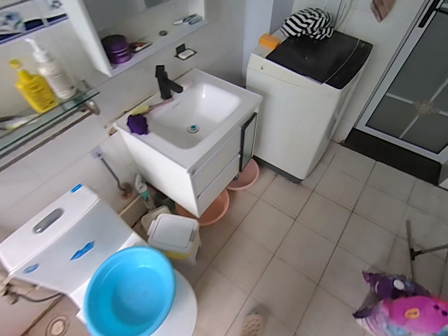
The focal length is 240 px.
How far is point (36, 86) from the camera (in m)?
0.717
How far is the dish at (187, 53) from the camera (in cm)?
125.8
